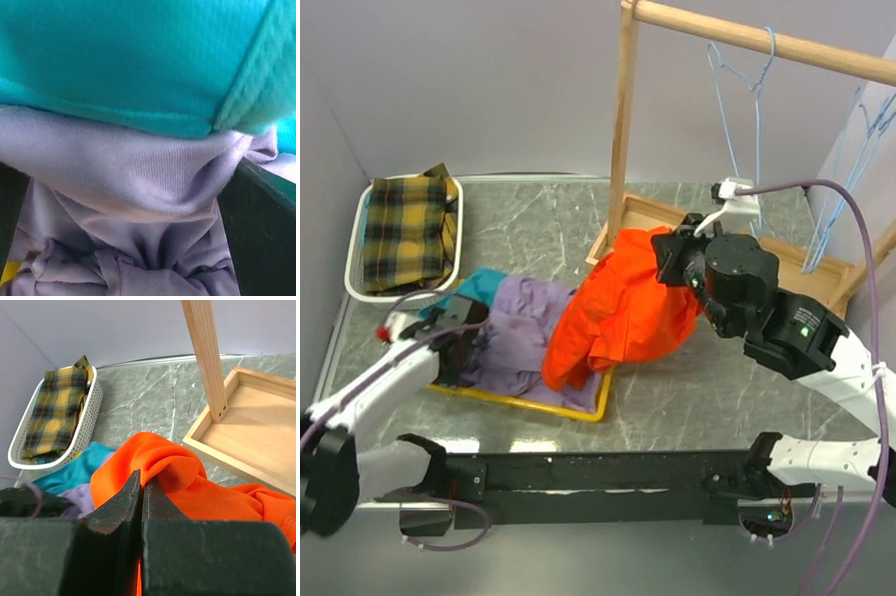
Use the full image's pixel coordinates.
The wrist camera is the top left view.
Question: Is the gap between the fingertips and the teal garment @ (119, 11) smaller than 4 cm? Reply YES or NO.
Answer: NO

